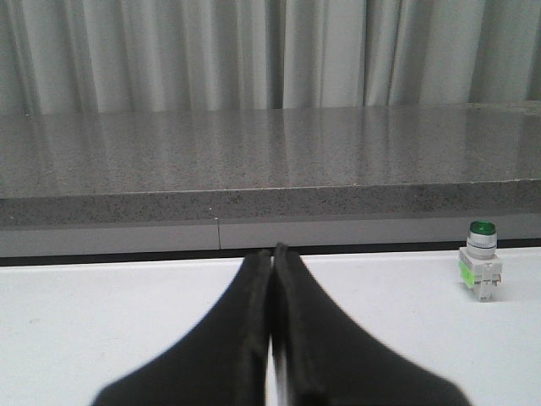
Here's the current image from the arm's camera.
Find the depth of point (19,328). I need it in cm. Just the number.
42.0
How far is point (478,154) away from point (19,328), in cm? Just the number.
63.0
What's the as-the-crow-flies distance from point (365,24) to point (243,160), in cm? Just the number.
61.7
Tell me if point (243,160) is beyond 39 cm from the camera.
yes
Is it point (254,315) or point (427,301) that's farther from the camera?
point (427,301)
